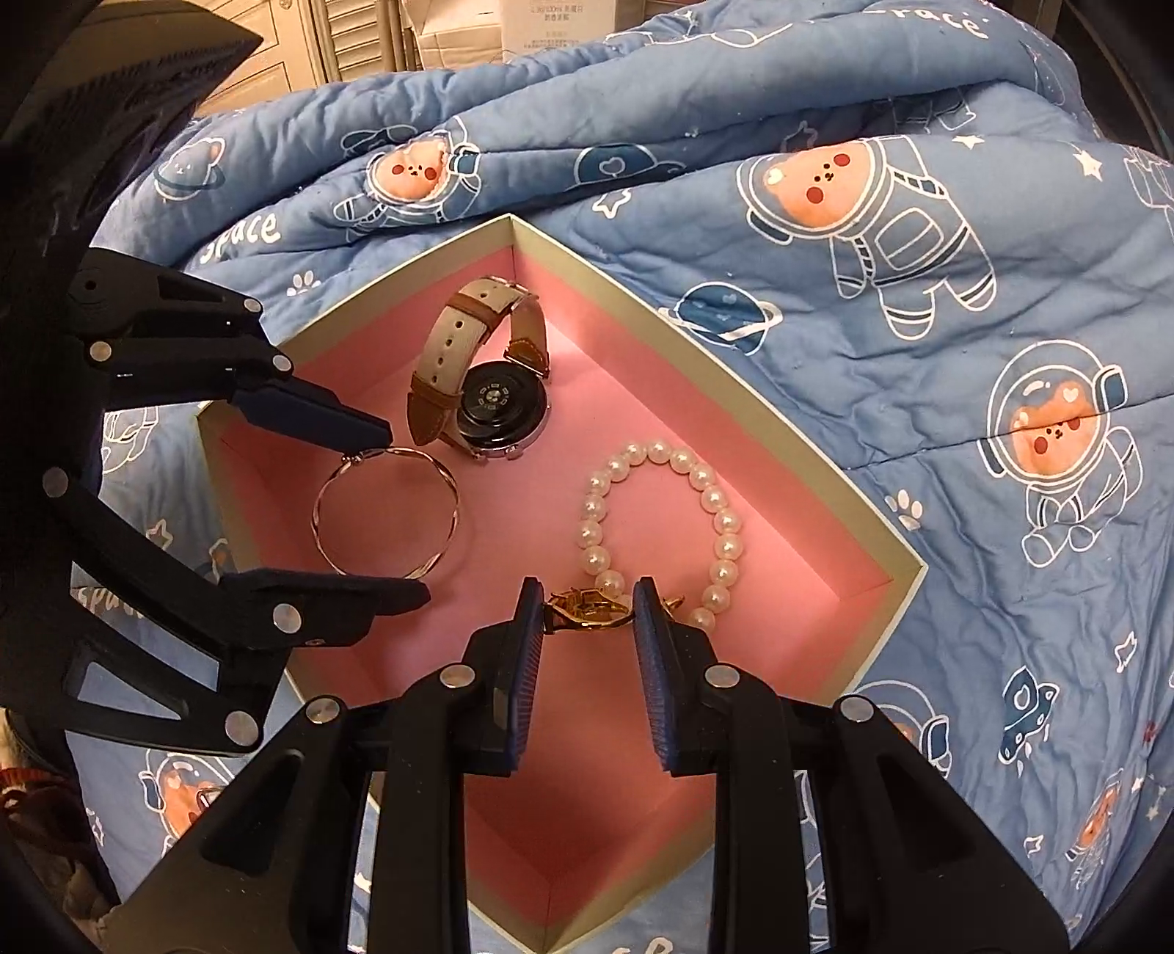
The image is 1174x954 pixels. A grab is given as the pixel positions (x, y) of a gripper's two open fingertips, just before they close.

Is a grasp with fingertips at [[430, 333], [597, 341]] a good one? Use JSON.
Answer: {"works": true}

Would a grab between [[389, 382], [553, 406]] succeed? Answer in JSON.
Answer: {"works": true}

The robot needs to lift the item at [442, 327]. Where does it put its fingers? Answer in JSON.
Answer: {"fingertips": [[409, 363], [557, 396]]}

